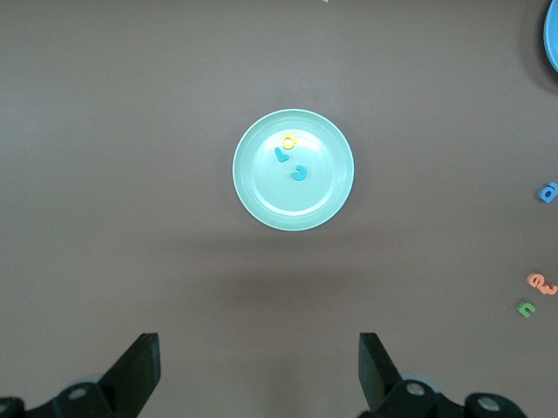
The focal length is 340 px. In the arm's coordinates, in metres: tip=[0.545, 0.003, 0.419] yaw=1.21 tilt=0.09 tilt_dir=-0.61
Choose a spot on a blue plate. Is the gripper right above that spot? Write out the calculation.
Blue plate: pixel (293, 165)
Where the gripper would land: (281, 206)
Offset right in the image ≈ 0.020 m
Offset up in the image ≈ 0.068 m
Image right, in the arm's axes = (cos(yaw), sin(yaw)) = (cos(1.21), sin(1.21)) = (0.353, 0.936)
Image up, in the arm's axes = (-sin(yaw), cos(yaw)) = (-0.936, 0.353)
Move = offset right × image right + offset up × image up = 0.020 × (0.353, 0.936) + 0.068 × (-0.936, 0.353) = (-0.057, 0.043) m
New position = tip + move = (0.545, 0.003) + (-0.057, 0.043) = (0.488, 0.046) m
Distance to move = √((-0.057)² + 0.043²) = 0.071 m
Lined up (within 0.02 m)? 0.071 ≥ 0.02, so no
